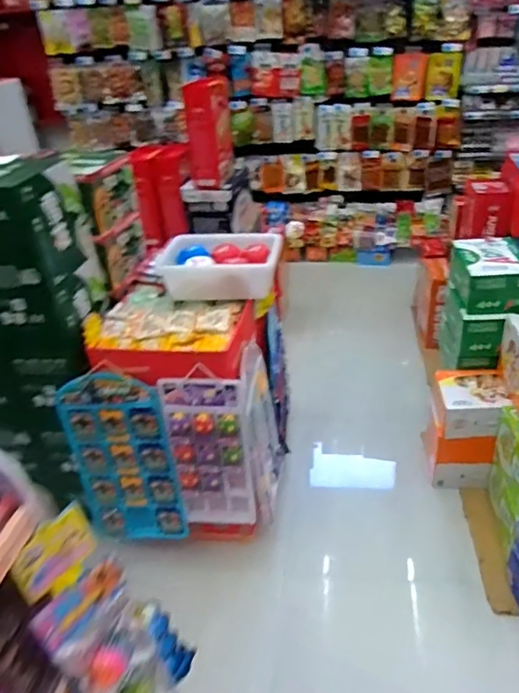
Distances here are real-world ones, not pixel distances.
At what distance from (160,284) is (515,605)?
1.413 meters

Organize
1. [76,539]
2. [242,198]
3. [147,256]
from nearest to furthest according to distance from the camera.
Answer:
1. [76,539]
2. [147,256]
3. [242,198]

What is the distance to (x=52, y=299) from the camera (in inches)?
57.78

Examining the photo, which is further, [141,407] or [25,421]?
[25,421]

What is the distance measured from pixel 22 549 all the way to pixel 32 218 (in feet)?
3.349

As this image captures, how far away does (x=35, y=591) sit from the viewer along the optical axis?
0.573 metres

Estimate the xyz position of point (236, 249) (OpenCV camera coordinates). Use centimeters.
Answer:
(-7.1, -31.0, 173.8)

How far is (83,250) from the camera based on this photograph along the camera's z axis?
5.146ft

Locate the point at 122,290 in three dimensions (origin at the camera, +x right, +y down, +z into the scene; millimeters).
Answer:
(-434, -176, 1743)

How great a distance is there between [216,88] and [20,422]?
1655mm

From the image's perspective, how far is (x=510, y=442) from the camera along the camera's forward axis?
159.9 cm

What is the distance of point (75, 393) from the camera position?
1513 mm

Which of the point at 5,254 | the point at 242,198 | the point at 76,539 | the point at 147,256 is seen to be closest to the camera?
the point at 76,539

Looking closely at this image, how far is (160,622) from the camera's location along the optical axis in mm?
738

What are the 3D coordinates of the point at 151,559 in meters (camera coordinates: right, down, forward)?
(-0.353, 0.701, 1.746)

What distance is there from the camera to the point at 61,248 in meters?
1.453

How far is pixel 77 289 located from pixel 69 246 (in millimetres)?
119

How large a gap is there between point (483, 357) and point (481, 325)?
4.78 inches

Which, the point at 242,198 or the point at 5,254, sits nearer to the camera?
the point at 5,254

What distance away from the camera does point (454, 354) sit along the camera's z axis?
1.848m

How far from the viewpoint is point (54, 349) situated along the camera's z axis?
1.553 meters

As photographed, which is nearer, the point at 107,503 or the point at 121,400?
the point at 121,400

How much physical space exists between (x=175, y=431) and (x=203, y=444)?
0.087 m
